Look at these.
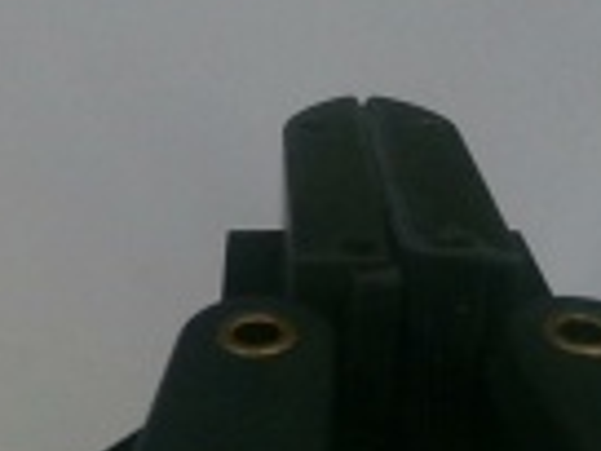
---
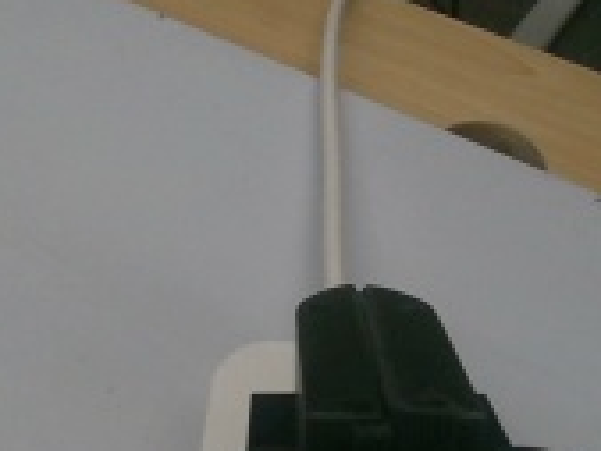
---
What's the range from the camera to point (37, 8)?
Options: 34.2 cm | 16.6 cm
34.2 cm
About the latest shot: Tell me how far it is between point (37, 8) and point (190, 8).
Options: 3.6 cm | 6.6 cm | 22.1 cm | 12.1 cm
6.6 cm
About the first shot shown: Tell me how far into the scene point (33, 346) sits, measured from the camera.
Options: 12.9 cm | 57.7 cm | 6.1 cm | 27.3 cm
27.3 cm
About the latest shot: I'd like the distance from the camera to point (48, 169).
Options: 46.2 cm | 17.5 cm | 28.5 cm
28.5 cm
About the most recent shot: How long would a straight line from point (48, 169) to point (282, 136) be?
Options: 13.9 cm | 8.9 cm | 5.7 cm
8.9 cm
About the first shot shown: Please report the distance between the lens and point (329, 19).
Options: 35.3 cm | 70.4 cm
35.3 cm
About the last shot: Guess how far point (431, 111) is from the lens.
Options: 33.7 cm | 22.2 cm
33.7 cm
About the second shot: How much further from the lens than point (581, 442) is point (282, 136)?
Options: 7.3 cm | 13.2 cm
7.3 cm
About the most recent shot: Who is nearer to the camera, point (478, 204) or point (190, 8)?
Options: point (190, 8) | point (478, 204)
point (478, 204)
